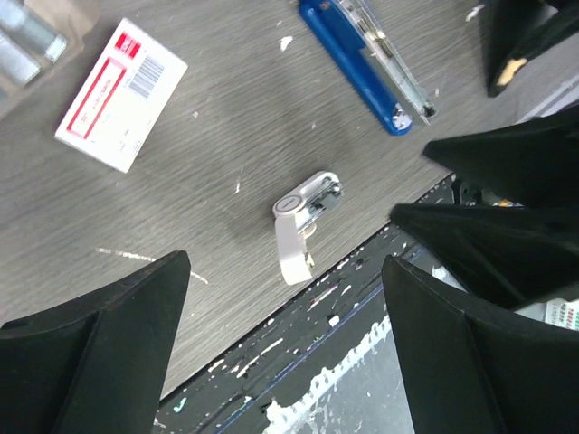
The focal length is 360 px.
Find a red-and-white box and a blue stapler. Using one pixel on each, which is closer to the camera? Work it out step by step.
Red-and-white box: pixel (125, 92), depth ≈ 18.3 cm
Blue stapler: pixel (345, 24), depth ≈ 24.0 cm
Compare the depths: 18.3 < 24.0
Closer: red-and-white box
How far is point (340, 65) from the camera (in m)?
0.273
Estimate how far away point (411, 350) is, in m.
0.109
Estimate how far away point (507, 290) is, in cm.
18.3
